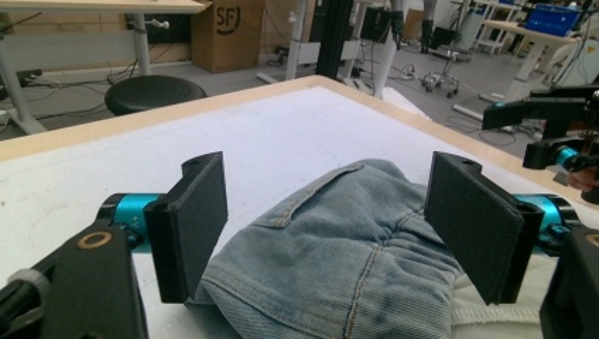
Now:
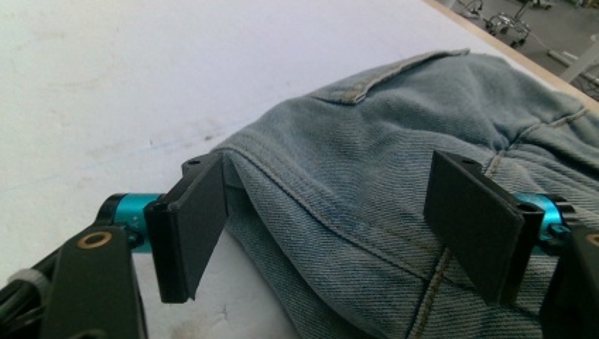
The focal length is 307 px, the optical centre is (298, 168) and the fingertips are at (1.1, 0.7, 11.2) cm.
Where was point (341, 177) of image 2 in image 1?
[282, 280]
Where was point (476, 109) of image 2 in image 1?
[364, 215]
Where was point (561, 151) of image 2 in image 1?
[421, 235]
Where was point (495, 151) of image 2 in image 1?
[380, 242]
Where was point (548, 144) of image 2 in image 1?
[413, 231]
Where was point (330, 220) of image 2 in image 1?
[277, 314]
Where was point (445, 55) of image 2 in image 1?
[346, 173]
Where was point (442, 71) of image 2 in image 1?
[341, 189]
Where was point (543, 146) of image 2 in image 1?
[411, 232]
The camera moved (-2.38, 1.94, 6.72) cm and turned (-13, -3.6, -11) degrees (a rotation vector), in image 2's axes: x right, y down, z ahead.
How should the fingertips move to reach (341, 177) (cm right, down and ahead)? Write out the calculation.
Match in image 1: (282, 280)
Lens distortion: small
Without the rotation = (282, 280) rotated by (13, 3.6, 11) degrees = (288, 203)
Parallax in x = 288 - 341 = -53 px
Pixels from centre = 288 - 298 = -10 px
Depth = (focal length × move right - pixels from centre × move ahead) / parallax = (307 × (-2.38) - (-10) × 6.72) / (-53) = (-730.66 - (-67.2)) / (-53) = -663.46 / (-53) = 12.5 cm
Right of the camera = (x - centre x) × depth / focal length = (341 - 298) × 12.5 / 307 = 1.8 cm
Down from the camera = (y - centre y) × depth / focal length = (177 - 168) × 12.5 / 307 = 0.4 cm
From the fingertips = (right, down, depth) - fingertips = (1.8, 0.4, 12.5) - (1.1, 0.7, 11.2) = (0.7, -0.3, 1.3) cm
If I closed now, would that point be between the fingertips? maybe
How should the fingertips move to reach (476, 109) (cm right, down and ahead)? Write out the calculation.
Match in image 1: (364, 215)
Lens distortion: small
Without the rotation = (364, 215) rotated by (13, 3.6, 11) degrees = (380, 159)
Parallax in x = 380 - 476 = -96 px
Pixels from centre = 380 - 298 = 82 px
Depth = (focal length × move right - pixels from centre × move ahead) / parallax = (307 × (-2.38) - 82 × 6.72) / (-96) = (-730.66 - 551.04) / (-96) = -1281.7 / (-96) = 13.4 cm
Right of the camera = (x - centre x) × depth / focal length = (476 - 298) × 13.4 / 307 = 7.8 cm
Down from the camera = (y - centre y) × depth / focal length = (109 - 168) × 13.4 / 307 = -2.6 cm
From the fingertips = (right, down, depth) - fingertips = (7.8, -2.6, 13.4) - (1.1, 0.7, 11.2) = (6.7, -3.3, 2.2) cm
If I closed now, would that point be between the fingertips? no
